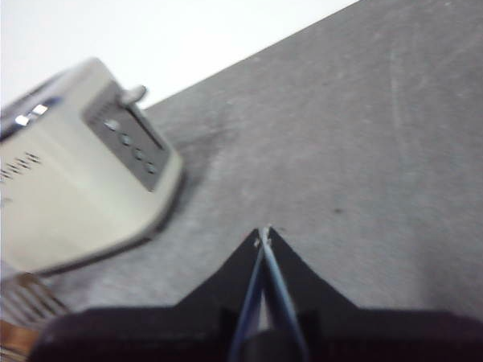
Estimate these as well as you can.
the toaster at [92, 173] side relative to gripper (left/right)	left
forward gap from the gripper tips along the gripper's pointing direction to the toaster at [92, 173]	22.9 cm
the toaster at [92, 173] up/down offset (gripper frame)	6.3 cm down
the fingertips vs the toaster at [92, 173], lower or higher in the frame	lower
